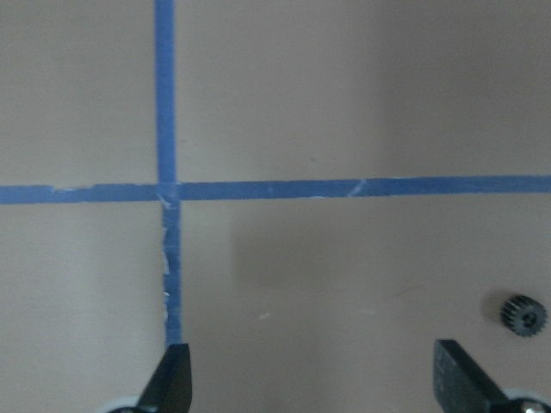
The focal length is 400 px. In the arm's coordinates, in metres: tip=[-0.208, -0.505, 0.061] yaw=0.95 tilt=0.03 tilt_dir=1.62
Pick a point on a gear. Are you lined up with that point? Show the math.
Gear: at (523, 314)
Spot straight below the gripper: (297, 298)
Offset right in the picture ≈ 0.126 m
Offset up in the picture ≈ -0.011 m
Picture right, in the arm's axes = (cos(yaw), sin(yaw)) = (cos(0.95), sin(0.95)) = (0.582, 0.813)
Picture up, in the arm's axes = (-sin(yaw), cos(yaw)) = (-0.813, 0.582)
Move = offset right * picture right + offset up * picture up = 0.126 * (0.582, 0.813) + (-0.011) * (-0.813, 0.582) = (0.082, 0.096) m
Goal = tip + move = (-0.208, -0.505) + (0.082, 0.096) = (-0.126, -0.409) m
Length of the move = sqrt(0.082^2 + 0.096^2) = 0.126 m
Lined up (within 0.02 m)? 0.126 >= 0.02, so no
